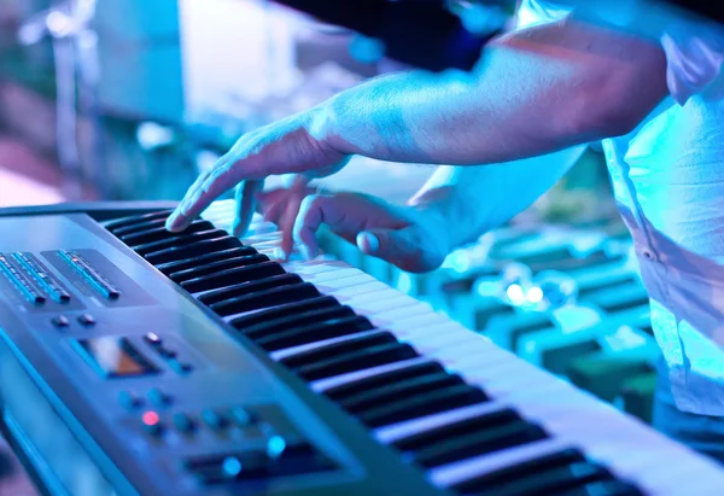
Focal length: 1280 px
[request] How far does the display screen @ x=115, y=357 sit from the black key @ x=479, y=443?
Options: 451 millimetres | 1420 millimetres | 801 millimetres | 254 millimetres
[reply] 254 millimetres
[request] How far is the display screen @ x=115, y=357 from where the picture was taken?
Options: 270 millimetres | 396 millimetres | 583 millimetres | 857 millimetres
[reply] 857 millimetres
